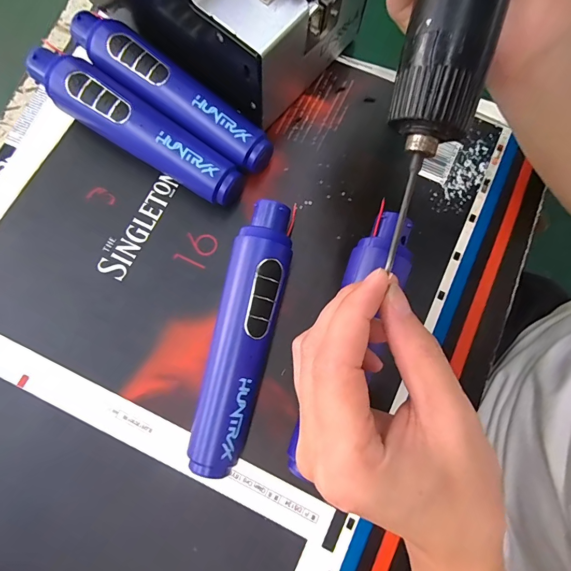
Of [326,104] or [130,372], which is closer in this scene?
[130,372]

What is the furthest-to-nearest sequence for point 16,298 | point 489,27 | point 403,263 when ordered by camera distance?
point 16,298
point 403,263
point 489,27

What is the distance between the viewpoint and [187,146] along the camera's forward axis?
0.833 ft

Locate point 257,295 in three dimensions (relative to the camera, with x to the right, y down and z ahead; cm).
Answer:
(-1.8, 0.6, 23.0)

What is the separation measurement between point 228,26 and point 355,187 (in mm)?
135

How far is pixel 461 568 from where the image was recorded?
159 mm

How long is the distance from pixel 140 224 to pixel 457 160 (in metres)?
0.25

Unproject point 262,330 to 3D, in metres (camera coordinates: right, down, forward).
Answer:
(-0.014, 0.028, 0.231)

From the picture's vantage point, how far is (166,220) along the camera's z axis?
0.28 metres

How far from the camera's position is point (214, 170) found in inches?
9.91

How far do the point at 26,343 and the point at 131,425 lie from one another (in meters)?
0.09

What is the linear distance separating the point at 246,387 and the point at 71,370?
127mm

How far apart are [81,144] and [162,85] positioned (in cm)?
8.0

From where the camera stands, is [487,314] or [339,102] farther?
[339,102]

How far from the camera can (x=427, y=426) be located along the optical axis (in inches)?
6.08

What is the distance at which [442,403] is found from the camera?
154 mm

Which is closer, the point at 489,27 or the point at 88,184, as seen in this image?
the point at 489,27

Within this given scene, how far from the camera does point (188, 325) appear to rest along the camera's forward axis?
10.39 inches

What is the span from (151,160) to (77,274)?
97 millimetres

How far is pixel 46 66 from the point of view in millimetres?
268

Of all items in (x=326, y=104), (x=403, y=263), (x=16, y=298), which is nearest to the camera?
(x=403, y=263)

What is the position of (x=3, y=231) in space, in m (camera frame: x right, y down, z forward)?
(-0.204, -0.039, 0.268)

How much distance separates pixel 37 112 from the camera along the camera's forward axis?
29.3cm
